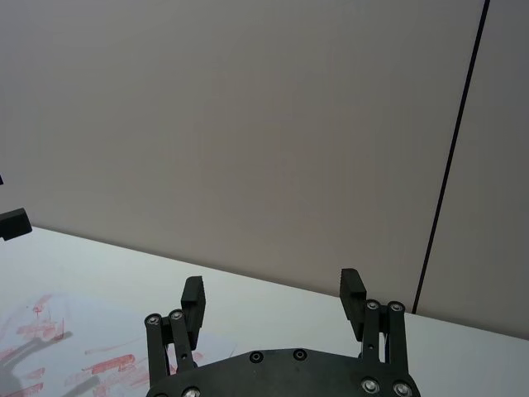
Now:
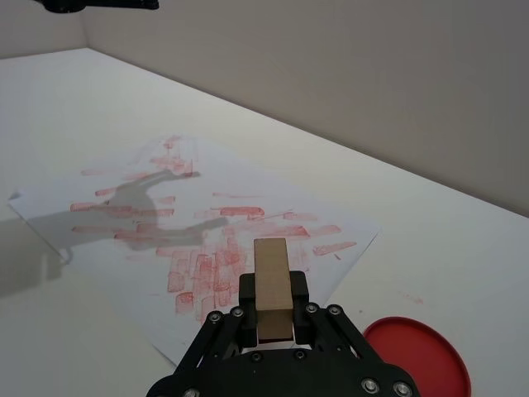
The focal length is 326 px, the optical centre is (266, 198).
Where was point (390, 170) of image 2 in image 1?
[246, 283]
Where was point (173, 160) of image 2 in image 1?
[43, 325]
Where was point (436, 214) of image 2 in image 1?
[280, 316]
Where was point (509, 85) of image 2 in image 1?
[306, 209]
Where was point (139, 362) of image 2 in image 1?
out of view
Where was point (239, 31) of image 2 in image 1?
[101, 184]
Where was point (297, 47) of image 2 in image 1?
[153, 194]
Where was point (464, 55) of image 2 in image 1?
[273, 192]
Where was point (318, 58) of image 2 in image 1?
[172, 201]
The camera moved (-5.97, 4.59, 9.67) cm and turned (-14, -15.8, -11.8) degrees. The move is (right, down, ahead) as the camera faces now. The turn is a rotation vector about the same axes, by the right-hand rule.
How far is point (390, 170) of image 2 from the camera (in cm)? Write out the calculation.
Match in image 1: (246, 283)
Lens distortion: small
With the camera's turn undone = (246, 283) rotated by (14, 15.8, 11.8) degrees = (327, 206)
Disparity in x = 327 - 390 = -63 px
Pixels from centre = 327 - 266 = 61 px
Depth = (focal length * move right - pixels from centre * move ahead) / disparity = (326 * (-5.97) - 61 * 9.67) / (-63) = (-1946.22 - 589.87) / (-63) = -2536.09 / (-63) = 40.3 cm
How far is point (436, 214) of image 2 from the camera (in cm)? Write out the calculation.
Match in image 1: (280, 316)
Lens distortion: small
With the camera's turn undone = (280, 316) rotated by (14, 15.8, 11.8) degrees = (353, 244)
Disparity in x = 353 - 436 = -83 px
Pixels from centre = 353 - 266 = 87 px
Depth = (focal length * move right - pixels from centre * move ahead) / disparity = (326 * (-5.97) - 87 * 9.67) / (-83) = (-1946.22 - 841.29) / (-83) = -2787.51 / (-83) = 33.6 cm
